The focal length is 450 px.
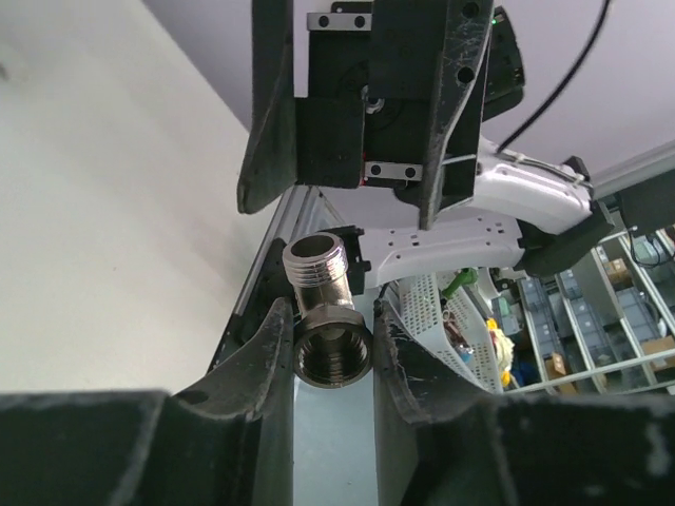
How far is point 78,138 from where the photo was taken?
45.7 centimetres

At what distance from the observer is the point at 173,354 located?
0.451 meters

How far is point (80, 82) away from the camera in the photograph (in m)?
0.487

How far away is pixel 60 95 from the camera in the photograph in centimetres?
45.8

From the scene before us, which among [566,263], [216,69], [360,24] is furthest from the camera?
[216,69]

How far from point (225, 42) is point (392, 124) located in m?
0.569

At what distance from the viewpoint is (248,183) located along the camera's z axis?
7.42 inches

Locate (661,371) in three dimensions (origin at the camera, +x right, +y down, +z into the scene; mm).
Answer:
(2713, 991, 3715)

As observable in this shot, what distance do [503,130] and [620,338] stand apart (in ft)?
13.495

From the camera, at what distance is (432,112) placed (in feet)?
0.687

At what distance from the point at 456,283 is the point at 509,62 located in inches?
30.56

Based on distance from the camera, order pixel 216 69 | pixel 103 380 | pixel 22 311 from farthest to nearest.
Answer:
pixel 216 69
pixel 103 380
pixel 22 311

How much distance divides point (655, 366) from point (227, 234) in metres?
4.330

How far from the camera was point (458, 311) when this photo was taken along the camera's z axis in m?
1.122

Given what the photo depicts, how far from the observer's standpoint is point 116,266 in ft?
1.434

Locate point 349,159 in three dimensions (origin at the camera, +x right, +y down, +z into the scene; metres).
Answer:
(0.007, -0.052, 0.254)

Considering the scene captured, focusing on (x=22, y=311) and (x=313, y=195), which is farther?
(x=313, y=195)

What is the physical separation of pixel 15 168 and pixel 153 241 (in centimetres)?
14.0

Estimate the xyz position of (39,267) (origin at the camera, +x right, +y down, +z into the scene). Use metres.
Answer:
(-0.246, 0.012, 0.375)

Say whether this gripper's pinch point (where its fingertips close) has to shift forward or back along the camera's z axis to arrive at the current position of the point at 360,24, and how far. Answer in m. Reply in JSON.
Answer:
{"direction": "forward", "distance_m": 0.090}

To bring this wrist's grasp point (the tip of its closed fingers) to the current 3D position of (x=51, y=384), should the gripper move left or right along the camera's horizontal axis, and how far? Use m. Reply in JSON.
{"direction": "left", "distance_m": 0.220}

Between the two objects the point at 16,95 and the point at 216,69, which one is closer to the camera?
the point at 16,95

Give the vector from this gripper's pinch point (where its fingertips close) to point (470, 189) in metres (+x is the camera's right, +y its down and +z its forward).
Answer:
(0.071, -0.052, 0.091)

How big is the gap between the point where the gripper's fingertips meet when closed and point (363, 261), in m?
0.378

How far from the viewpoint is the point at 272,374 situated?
89mm

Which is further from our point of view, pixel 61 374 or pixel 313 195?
pixel 313 195

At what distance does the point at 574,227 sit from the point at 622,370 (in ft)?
13.700
